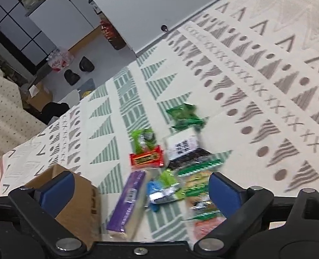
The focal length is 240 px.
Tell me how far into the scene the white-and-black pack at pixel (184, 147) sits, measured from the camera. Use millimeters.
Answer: 342 millimetres.
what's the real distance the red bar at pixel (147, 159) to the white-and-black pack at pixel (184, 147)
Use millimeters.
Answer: 73 millimetres.
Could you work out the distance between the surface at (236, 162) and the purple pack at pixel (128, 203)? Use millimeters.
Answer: 161 millimetres.
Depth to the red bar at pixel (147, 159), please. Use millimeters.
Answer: 385 millimetres.
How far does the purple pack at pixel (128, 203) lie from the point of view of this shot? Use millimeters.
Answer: 333 millimetres.
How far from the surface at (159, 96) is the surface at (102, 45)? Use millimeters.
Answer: 1935 millimetres.
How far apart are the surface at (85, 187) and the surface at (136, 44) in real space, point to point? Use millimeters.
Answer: 1351 millimetres.
